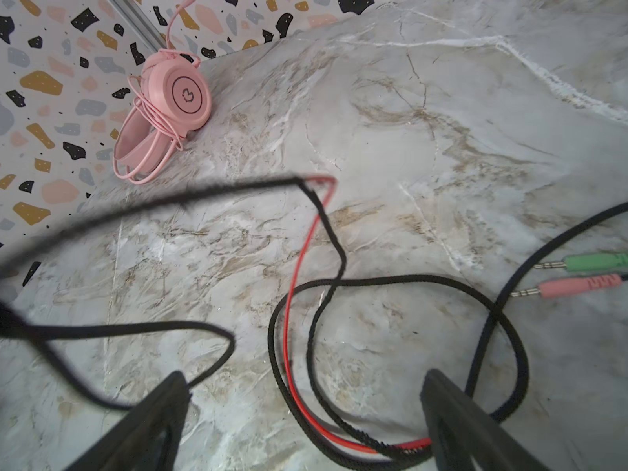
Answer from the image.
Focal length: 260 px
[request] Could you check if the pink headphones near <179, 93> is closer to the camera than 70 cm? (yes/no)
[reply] Yes
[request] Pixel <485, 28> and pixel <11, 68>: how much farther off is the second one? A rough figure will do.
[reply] 21 cm
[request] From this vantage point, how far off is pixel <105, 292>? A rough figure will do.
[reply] 36 cm
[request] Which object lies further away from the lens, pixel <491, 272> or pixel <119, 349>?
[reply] Pixel <119, 349>
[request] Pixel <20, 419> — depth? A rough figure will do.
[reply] 32 cm
